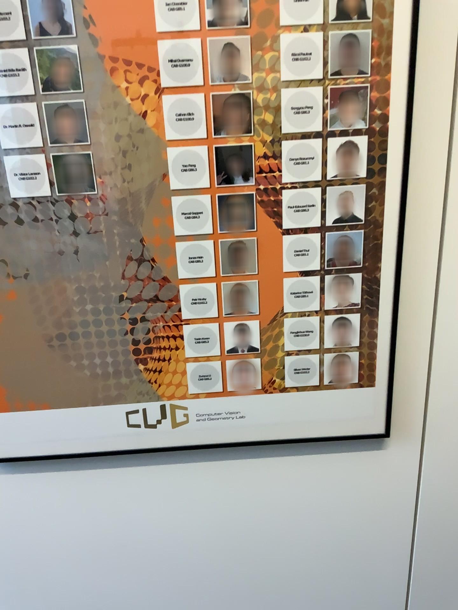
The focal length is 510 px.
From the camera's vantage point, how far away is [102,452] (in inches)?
45.9

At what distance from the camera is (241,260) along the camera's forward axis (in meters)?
1.02

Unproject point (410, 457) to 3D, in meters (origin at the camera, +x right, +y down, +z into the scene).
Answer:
(0.44, 0.38, 1.22)

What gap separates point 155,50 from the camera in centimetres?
88

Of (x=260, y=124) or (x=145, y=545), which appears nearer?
(x=260, y=124)

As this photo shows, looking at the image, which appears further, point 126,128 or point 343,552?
point 343,552

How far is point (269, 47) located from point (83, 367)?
73 cm

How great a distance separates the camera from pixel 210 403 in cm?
112

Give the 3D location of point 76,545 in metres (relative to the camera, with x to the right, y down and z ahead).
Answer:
(-0.37, 0.61, 1.26)

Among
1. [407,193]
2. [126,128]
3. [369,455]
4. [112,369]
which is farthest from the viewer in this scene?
[369,455]

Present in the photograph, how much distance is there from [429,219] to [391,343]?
28 cm

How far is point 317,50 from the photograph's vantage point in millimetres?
899

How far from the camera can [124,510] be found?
1229mm

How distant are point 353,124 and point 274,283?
13.3 inches

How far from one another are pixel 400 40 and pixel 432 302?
1.71ft

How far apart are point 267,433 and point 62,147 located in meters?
0.74

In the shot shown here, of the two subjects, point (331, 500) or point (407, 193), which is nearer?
point (407, 193)

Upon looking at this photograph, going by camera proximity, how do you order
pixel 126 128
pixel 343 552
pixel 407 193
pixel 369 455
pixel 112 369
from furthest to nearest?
pixel 343 552 → pixel 369 455 → pixel 112 369 → pixel 407 193 → pixel 126 128

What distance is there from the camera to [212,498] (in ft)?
4.03

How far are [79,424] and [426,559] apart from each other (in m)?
0.96

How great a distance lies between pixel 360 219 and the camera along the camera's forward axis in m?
1.00

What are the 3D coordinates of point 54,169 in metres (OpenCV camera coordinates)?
(-0.32, -0.24, 0.95)

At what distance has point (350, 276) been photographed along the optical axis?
1.04m
